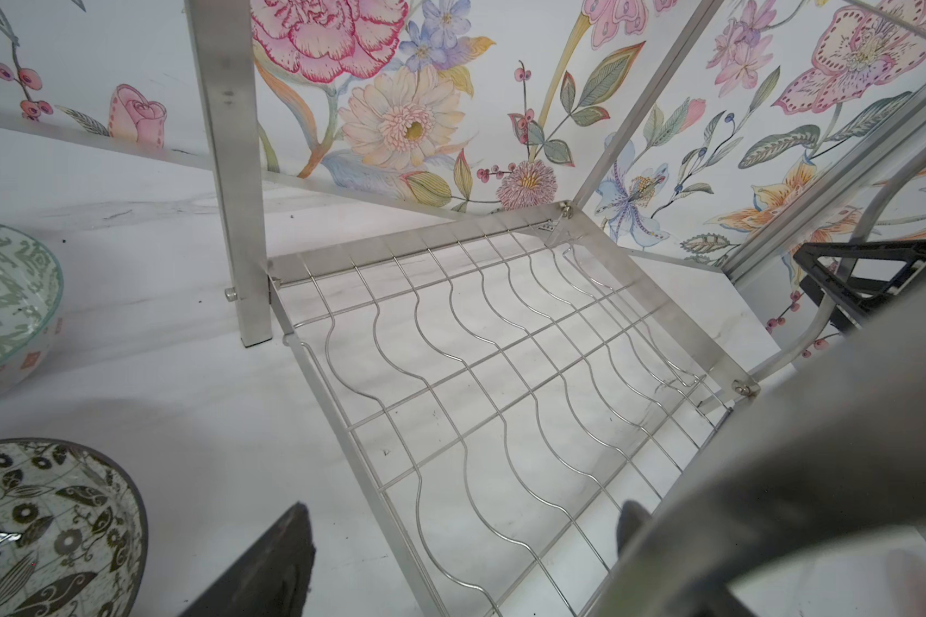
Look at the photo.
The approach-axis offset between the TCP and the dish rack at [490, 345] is 0.24 m.
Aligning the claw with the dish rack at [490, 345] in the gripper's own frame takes 0.03 m to the right and 0.09 m down.
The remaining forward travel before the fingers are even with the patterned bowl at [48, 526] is 0.06 m.
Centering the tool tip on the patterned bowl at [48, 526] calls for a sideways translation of 0.20 m to the left.
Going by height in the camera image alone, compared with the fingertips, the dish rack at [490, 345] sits higher.
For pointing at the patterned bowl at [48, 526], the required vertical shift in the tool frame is down.
